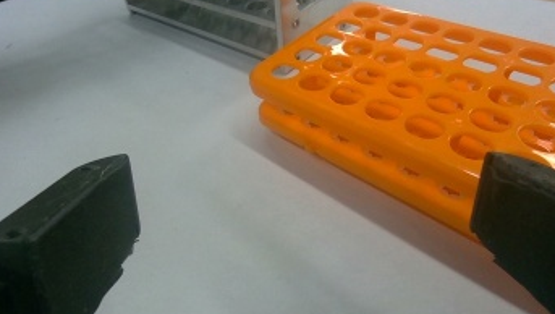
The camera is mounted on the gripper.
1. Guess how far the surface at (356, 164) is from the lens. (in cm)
19.5 cm
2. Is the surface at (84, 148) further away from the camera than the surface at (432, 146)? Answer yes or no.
Yes
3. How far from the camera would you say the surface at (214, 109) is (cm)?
27.7 cm
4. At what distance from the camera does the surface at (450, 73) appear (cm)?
19.6 cm
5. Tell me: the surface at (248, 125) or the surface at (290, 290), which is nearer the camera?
The surface at (290, 290)
